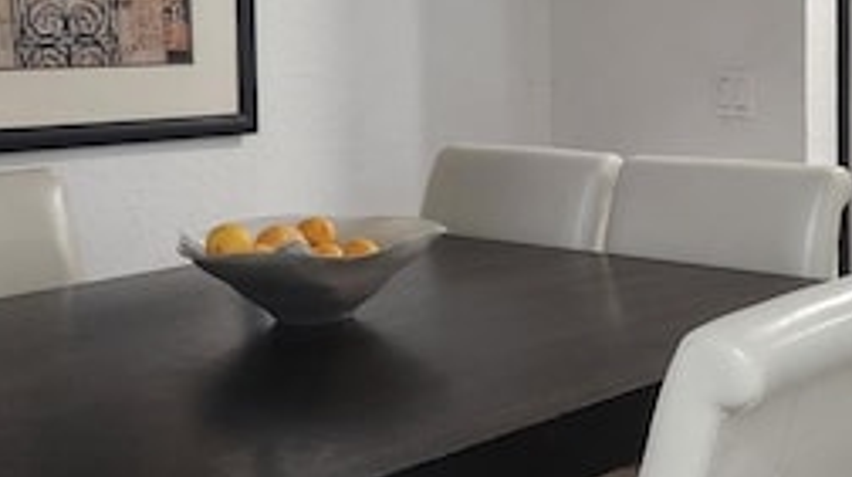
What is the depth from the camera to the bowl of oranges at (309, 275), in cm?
197.4
